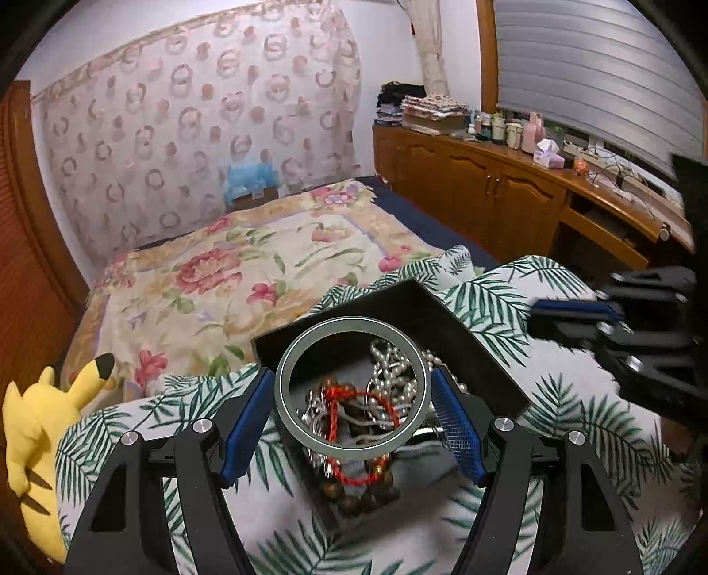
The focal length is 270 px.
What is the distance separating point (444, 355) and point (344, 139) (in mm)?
1992

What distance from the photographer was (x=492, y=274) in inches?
11.36

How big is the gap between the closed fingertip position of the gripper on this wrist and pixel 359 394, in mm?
50

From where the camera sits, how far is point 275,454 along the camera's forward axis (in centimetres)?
16.5

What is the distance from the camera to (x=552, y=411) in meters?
0.165

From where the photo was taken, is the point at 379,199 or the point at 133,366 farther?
the point at 379,199

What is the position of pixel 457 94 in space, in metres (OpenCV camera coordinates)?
(0.731, -1.460, 1.408)

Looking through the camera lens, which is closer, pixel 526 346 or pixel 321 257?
pixel 526 346

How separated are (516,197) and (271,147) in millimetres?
1556

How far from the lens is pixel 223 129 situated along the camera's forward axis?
137.3 centimetres

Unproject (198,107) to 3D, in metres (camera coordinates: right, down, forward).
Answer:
(-0.982, -1.228, 1.189)

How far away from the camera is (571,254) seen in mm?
1110

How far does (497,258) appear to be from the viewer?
1324 millimetres

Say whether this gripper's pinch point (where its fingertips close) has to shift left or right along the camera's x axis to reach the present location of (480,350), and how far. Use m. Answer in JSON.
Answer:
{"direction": "right", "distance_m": 0.080}

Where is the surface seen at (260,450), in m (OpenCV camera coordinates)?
(-0.067, 0.107, 0.167)

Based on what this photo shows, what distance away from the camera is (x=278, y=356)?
0.585 feet

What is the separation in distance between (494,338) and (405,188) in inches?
72.36

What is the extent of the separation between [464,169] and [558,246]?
642 millimetres

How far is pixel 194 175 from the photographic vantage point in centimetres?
145.3

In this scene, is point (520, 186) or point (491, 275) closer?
point (491, 275)

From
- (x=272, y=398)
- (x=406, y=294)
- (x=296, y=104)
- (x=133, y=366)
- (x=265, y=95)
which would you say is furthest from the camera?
(x=296, y=104)

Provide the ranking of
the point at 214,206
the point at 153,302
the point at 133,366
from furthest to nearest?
the point at 214,206
the point at 153,302
the point at 133,366

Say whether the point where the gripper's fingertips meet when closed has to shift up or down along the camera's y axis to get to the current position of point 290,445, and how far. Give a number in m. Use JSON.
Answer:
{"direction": "down", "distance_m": 0.043}

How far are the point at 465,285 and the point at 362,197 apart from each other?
3.353ft

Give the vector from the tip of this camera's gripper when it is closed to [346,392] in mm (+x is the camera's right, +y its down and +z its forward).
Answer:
(-4, 25, 40)

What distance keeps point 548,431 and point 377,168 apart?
2.222m

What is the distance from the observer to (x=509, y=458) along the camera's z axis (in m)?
0.057
